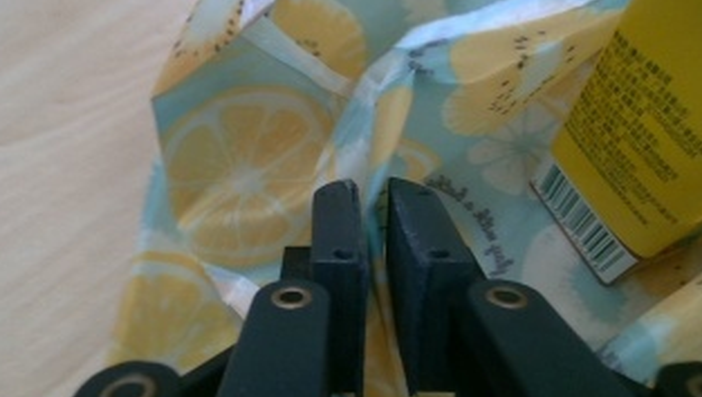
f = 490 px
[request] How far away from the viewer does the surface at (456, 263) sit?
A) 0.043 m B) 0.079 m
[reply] B) 0.079 m
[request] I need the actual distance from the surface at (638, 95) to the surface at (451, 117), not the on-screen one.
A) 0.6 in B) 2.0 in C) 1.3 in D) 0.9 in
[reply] B) 2.0 in
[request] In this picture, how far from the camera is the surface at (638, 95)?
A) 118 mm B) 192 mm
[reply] A) 118 mm
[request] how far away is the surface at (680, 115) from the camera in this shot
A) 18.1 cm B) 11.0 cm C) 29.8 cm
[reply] B) 11.0 cm
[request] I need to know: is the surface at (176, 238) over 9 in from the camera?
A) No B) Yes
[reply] A) No
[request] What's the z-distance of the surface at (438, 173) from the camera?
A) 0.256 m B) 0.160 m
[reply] B) 0.160 m
